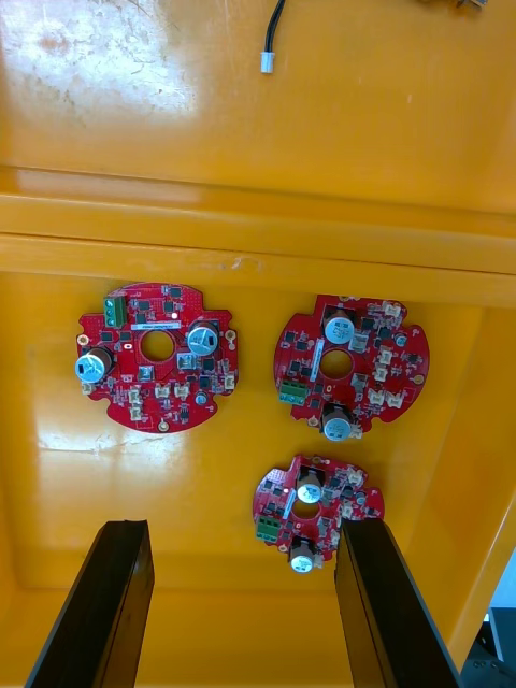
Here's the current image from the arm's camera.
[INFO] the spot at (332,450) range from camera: 0.29 m
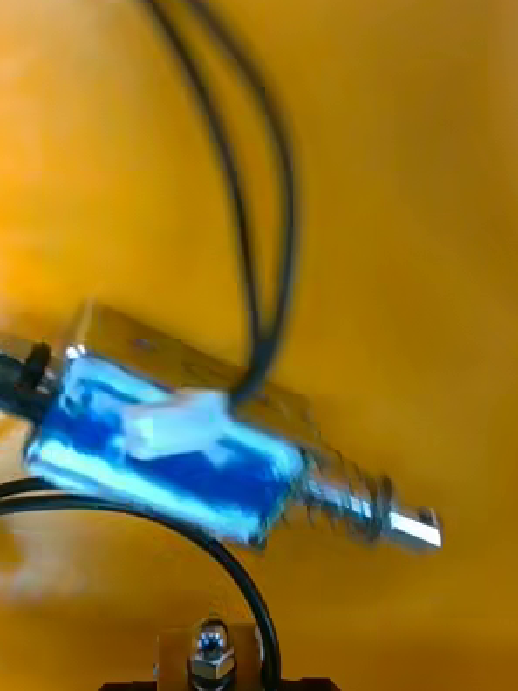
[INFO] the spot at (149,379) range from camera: 0.07 m
